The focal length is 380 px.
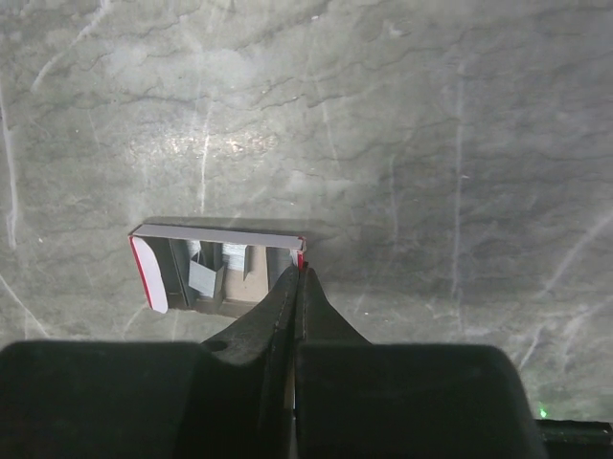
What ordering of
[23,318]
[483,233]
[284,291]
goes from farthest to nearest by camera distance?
1. [23,318]
2. [483,233]
3. [284,291]

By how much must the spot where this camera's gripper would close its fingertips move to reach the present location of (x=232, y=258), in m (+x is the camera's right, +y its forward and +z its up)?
(-0.027, 0.002, 0.006)

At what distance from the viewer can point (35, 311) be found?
18.5cm

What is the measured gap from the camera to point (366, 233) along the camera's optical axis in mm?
144

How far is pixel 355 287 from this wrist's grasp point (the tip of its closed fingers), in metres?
0.03

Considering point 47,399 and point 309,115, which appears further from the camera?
point 309,115

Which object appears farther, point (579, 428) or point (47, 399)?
point (579, 428)

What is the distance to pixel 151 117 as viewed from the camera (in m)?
0.13

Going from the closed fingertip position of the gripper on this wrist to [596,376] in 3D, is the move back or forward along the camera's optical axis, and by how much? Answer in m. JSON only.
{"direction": "forward", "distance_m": 0.019}

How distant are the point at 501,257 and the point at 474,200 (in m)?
0.03

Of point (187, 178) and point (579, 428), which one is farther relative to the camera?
point (579, 428)

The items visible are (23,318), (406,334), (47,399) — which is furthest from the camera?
(23,318)

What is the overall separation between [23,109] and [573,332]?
232mm

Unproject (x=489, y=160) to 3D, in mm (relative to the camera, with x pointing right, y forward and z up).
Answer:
(59, 126, 23)

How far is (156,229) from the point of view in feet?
0.48

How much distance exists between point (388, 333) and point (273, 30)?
0.13 meters

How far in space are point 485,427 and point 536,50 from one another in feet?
0.38

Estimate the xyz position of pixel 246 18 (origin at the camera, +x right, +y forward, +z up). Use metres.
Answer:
(-0.020, 0.113, 0.063)

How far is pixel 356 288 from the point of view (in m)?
0.16

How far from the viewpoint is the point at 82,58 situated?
123 millimetres

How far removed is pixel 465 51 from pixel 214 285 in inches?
4.79

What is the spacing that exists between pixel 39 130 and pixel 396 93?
0.13 metres

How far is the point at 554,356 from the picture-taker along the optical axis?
0.16 meters

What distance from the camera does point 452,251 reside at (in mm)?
144

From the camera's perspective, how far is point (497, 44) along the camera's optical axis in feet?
0.36

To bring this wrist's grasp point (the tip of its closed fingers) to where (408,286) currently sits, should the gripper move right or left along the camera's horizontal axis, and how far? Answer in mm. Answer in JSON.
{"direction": "right", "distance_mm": 44}

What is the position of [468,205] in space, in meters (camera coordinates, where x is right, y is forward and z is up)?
(0.056, 0.134, 0.008)
